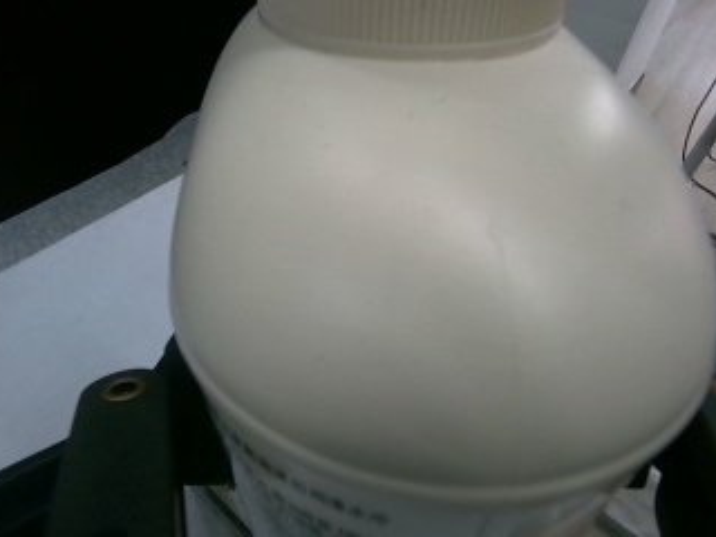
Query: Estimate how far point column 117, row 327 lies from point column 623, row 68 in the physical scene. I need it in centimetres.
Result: 153.4cm.
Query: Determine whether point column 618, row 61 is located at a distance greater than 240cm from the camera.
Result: No.
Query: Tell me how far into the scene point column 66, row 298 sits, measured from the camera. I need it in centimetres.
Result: 36.7cm.
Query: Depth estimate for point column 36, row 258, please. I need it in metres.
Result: 0.394m.
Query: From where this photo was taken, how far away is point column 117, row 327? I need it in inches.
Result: 13.8in.
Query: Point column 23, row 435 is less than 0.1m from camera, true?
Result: No.
